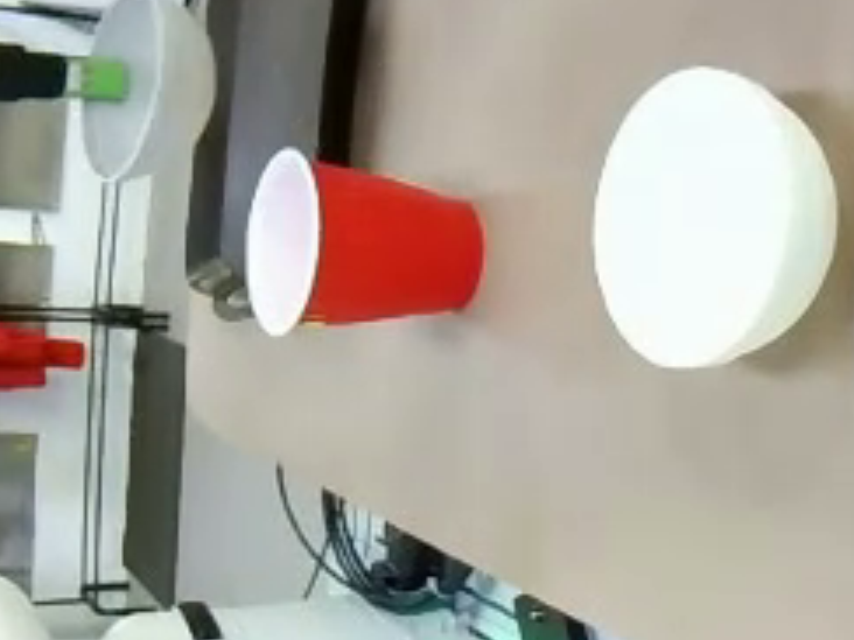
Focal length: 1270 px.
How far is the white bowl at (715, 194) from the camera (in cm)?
46.2
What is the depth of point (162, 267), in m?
3.841
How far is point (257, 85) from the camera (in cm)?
98.3
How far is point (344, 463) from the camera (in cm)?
82.6
